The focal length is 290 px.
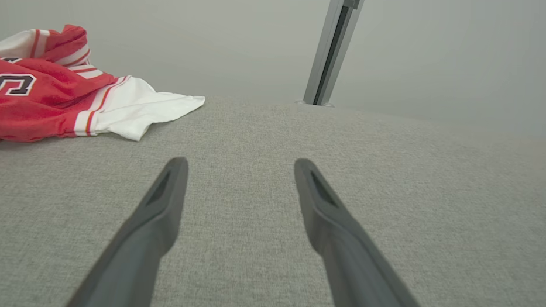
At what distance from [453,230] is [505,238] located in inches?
1.87

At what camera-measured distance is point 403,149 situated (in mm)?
343

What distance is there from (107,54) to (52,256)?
60.0 cm

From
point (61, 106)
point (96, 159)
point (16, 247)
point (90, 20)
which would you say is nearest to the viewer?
point (16, 247)

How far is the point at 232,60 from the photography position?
0.668 metres

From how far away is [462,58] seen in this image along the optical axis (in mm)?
725

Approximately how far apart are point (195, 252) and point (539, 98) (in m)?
1.017

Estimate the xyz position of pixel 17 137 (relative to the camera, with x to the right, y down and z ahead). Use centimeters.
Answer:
(-22.8, -1.4, 23.4)

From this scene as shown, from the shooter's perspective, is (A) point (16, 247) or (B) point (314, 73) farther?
(B) point (314, 73)

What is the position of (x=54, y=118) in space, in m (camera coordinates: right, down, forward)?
(-0.203, -0.032, 0.248)

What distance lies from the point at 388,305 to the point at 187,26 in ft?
2.199

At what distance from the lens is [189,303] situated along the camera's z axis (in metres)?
0.161

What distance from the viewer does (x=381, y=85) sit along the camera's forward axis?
752 millimetres

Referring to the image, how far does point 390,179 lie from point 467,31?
0.610 metres

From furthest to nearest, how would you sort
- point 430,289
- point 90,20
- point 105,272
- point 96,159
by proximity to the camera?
point 90,20
point 96,159
point 430,289
point 105,272

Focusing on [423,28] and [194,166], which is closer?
[194,166]

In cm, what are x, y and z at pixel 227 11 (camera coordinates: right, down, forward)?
(-9.7, -30.7, 60.6)

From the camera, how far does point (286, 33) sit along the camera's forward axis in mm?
648

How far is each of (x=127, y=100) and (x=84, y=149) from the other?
101 mm

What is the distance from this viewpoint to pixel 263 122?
341 mm

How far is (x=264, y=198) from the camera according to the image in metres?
0.236

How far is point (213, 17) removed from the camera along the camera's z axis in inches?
23.96

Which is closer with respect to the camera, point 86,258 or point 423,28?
point 86,258
